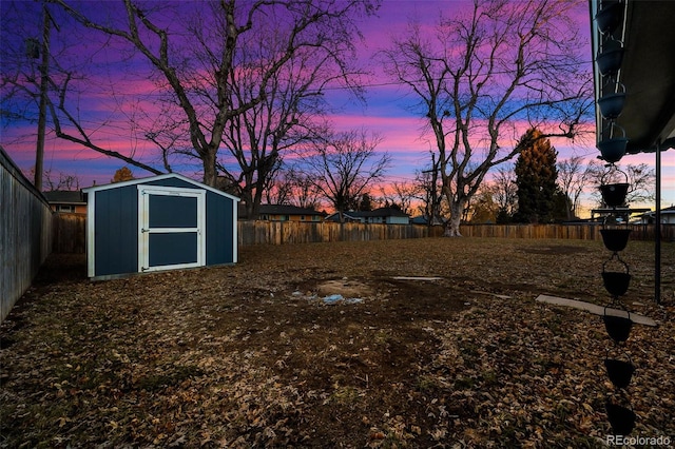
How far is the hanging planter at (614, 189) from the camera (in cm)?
186.5
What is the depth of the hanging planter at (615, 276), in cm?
178.6
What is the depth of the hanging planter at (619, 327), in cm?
176.5
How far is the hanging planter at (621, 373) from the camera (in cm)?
169.1
